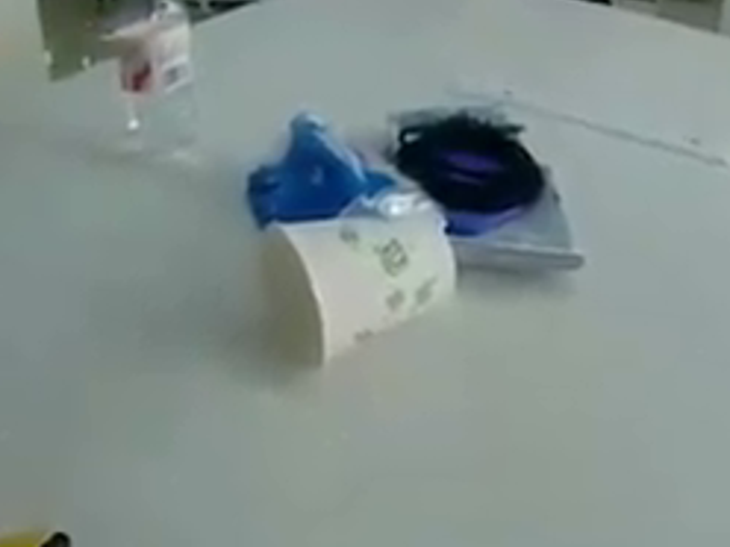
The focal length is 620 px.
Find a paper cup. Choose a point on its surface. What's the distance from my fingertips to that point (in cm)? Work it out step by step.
Where the fingertips would meet: at (457, 529), depth ≈ 12.8 cm
Paper cup: at (348, 277), depth ≈ 28.9 cm
Forward = object depth − fingertip depth = 28.9 − 12.8 = 16.1 cm
Right of the fingertips ≈ -3.8 cm
Down from the fingertips ≈ -5.4 cm
Total distance = √(forward² + right² + down²) = √(16.1² + (-3.8)² + (-5.4)²) = 17.4 cm
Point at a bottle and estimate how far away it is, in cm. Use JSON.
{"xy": [151, 33], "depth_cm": 41.9}
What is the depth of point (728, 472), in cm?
25.6
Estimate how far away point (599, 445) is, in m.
0.271
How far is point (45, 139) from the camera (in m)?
0.529
